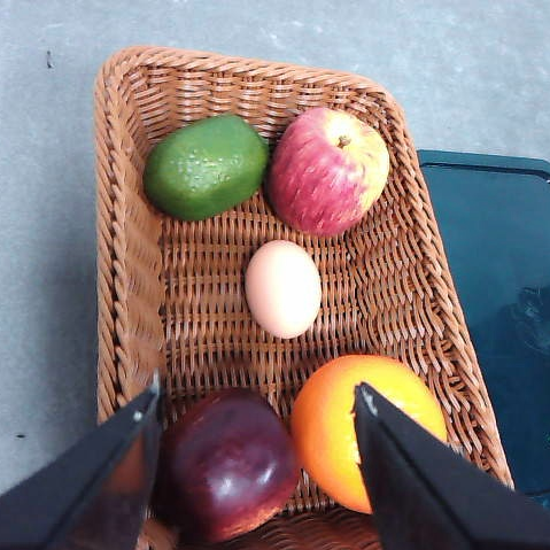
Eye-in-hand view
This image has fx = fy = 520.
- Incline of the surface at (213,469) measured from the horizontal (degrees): 16
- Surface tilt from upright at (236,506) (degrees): 56
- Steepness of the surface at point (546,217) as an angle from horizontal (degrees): 0
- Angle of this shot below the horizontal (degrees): 60
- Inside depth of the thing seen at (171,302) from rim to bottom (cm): 5
